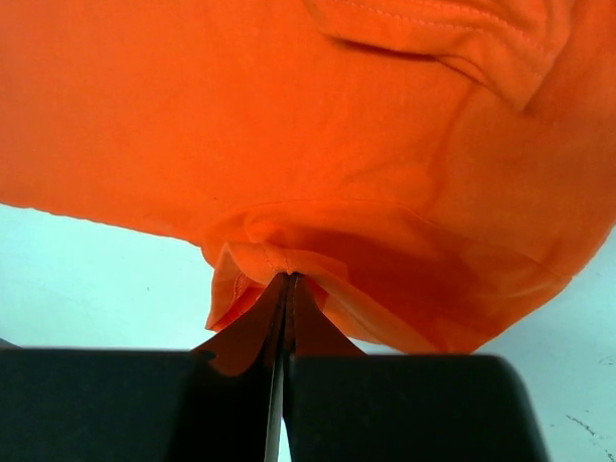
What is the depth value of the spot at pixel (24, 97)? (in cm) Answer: 27.8 cm.
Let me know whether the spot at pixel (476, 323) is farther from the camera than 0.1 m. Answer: Yes.
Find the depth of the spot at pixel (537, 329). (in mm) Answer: 190 mm.
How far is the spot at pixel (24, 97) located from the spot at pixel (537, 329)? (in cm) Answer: 35.6 cm.
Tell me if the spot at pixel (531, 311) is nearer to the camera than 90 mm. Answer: No.
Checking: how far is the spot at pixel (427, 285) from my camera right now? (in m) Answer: 0.199 m.
